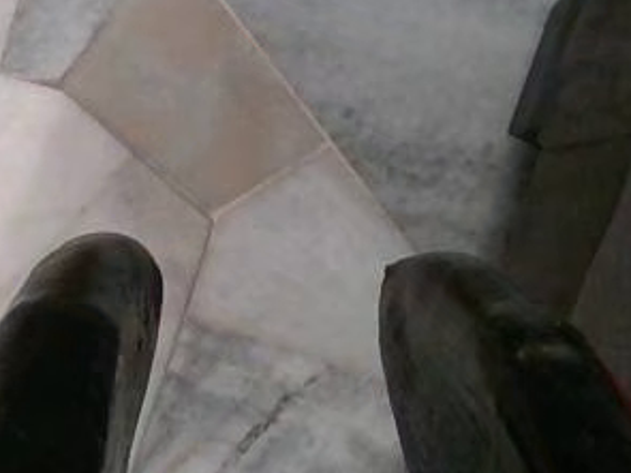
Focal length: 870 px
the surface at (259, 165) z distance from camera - 68.6 centimetres.
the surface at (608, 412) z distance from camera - 6.9 centimetres.
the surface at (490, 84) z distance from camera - 74.5 centimetres.
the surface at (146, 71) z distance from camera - 65.9 centimetres.
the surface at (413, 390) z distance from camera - 9.4 centimetres.
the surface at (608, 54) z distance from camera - 60.2 centimetres.
